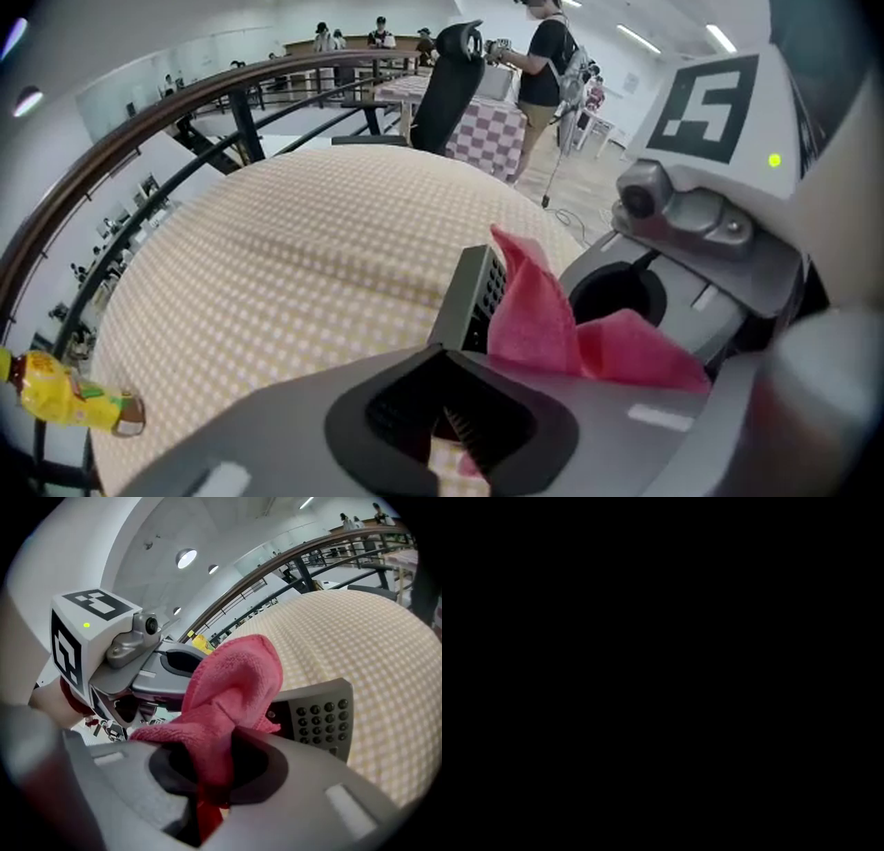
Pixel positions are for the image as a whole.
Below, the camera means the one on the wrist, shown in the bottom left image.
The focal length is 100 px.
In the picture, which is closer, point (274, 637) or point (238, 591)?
point (274, 637)

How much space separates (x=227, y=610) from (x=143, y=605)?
5102 millimetres

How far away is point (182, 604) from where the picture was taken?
18.732ft

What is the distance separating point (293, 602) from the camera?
449 millimetres

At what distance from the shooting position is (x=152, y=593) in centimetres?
375.9

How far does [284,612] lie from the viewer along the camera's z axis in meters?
0.46

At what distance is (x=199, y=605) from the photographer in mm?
6183

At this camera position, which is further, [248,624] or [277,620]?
[248,624]

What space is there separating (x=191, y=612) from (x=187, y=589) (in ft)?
5.25

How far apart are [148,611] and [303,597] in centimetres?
634.8

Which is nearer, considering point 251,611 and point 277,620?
point 277,620

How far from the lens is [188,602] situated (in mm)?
5969

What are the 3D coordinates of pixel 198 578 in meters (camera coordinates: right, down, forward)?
(-1.322, -5.578, 4.737)

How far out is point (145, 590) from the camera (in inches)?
128.28

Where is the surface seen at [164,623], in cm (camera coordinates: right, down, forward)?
(-294.7, -264.4, 473.3)

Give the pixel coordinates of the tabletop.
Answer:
(387, 657)

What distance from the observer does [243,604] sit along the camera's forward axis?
20.100ft

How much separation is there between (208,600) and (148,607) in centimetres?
369.8
